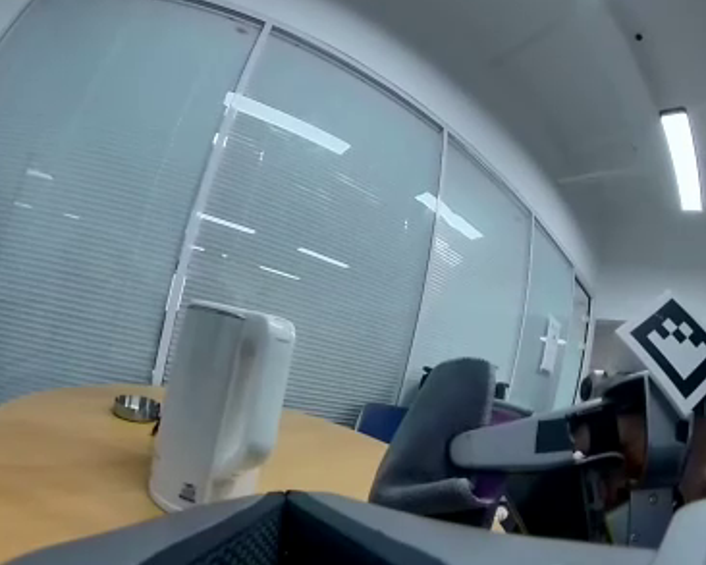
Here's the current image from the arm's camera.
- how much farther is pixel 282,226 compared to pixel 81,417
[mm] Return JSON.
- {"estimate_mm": 776}
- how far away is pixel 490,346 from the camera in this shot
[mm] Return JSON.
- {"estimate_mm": 1838}
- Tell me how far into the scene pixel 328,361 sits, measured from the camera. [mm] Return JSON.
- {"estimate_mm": 1182}
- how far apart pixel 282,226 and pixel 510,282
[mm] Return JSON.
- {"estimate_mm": 1633}
